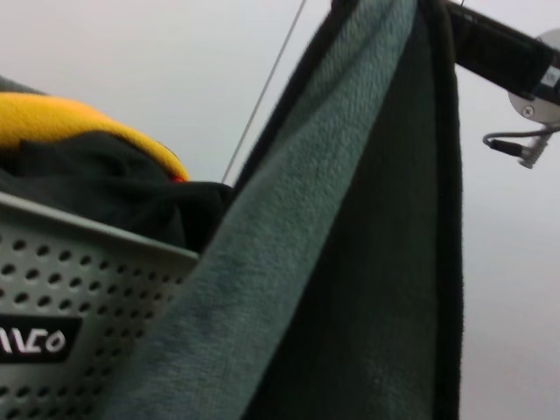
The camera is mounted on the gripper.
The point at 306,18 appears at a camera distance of 67.3 centimeters.
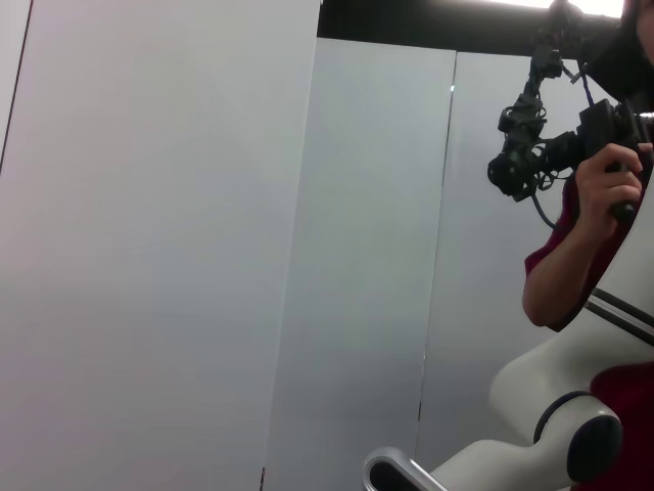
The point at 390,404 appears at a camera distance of 137.1 centimeters.
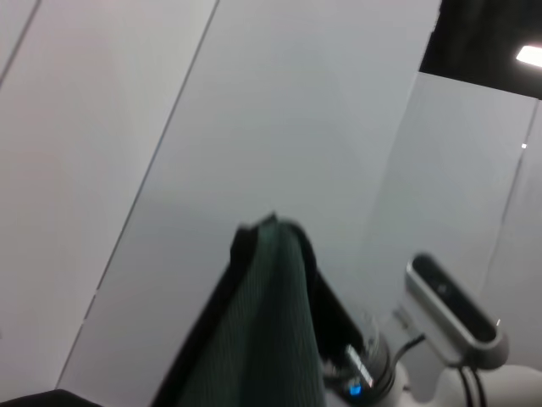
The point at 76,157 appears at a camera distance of 69.2 centimeters.
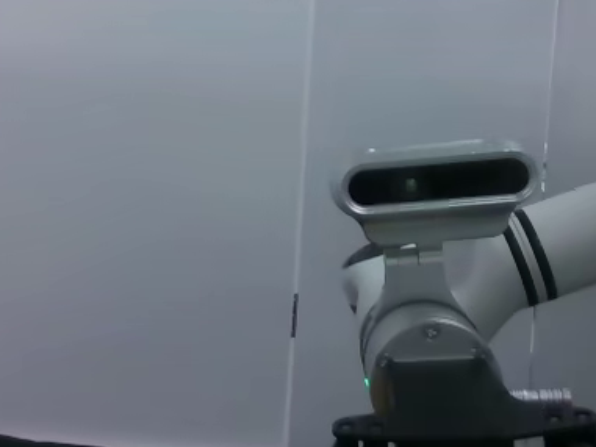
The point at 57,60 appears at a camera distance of 86.3 centimeters.
